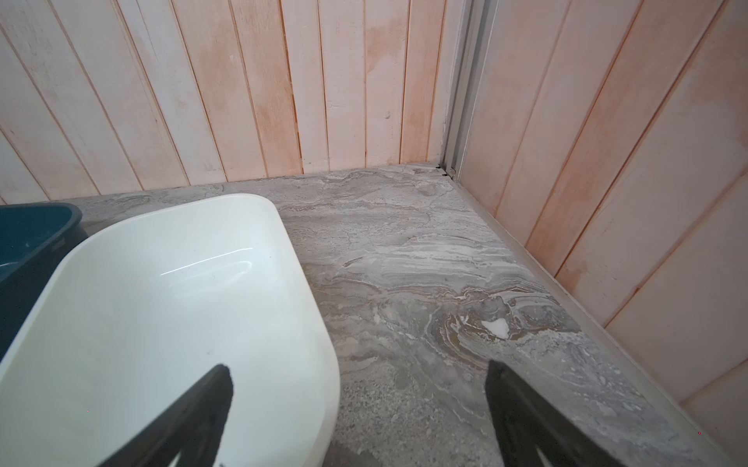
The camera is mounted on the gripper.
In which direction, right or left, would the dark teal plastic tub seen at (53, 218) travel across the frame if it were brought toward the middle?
right

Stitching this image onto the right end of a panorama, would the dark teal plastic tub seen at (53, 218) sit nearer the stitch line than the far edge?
yes

